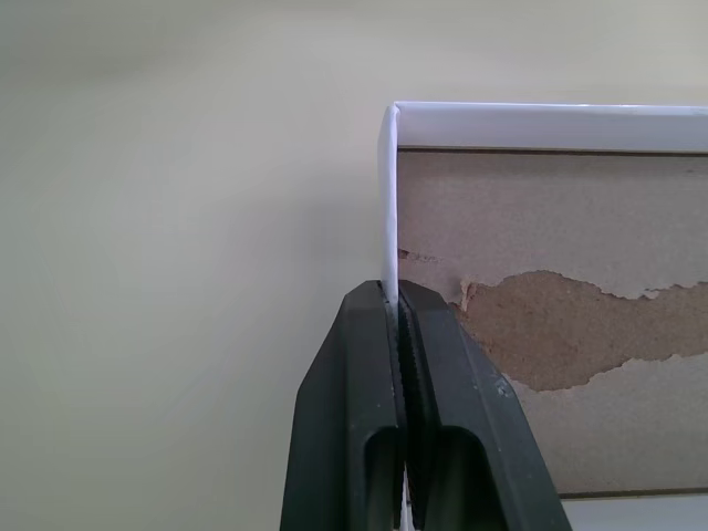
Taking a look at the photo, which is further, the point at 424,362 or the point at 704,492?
the point at 704,492

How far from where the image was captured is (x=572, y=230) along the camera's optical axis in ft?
0.373

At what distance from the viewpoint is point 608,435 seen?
0.109m

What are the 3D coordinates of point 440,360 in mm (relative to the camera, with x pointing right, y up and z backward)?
(14, -14, -65)

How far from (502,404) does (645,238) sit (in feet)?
0.274

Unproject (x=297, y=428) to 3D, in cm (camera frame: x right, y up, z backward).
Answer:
(-0.7, -2.3, -6.1)

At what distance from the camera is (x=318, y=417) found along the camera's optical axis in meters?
0.061

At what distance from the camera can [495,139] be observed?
0.354ft

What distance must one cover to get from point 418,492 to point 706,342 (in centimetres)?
9.8

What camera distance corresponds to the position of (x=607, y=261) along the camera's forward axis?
0.372 feet

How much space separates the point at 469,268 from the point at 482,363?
4.7 cm

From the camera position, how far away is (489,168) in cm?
11.3

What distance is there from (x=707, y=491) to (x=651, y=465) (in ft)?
0.049

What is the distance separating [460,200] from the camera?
0.365ft

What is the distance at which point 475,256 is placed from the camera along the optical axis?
11.0 centimetres

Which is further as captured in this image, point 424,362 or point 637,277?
point 637,277

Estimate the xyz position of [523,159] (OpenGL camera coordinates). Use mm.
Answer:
(46, 28, -114)

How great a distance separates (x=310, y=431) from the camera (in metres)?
0.060

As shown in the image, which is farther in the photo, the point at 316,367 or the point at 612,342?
the point at 612,342

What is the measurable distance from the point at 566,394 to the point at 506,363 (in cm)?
1.8
